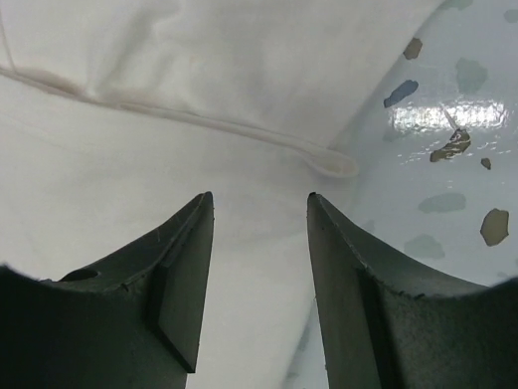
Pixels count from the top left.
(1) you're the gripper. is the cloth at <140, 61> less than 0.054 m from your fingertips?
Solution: no
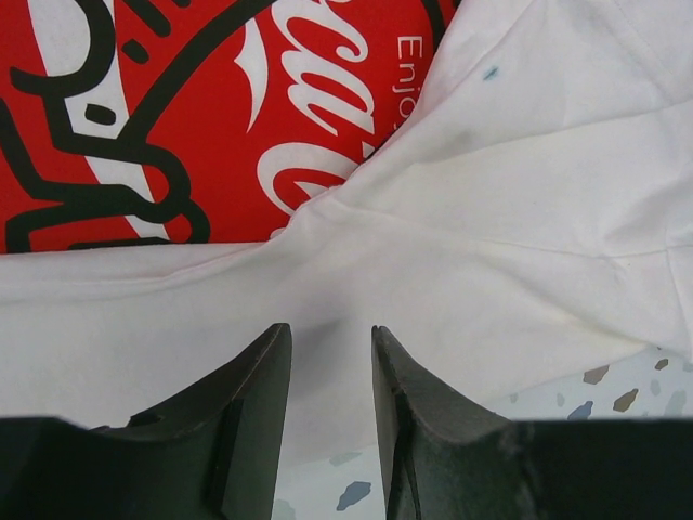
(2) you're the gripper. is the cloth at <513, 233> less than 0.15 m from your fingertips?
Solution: yes
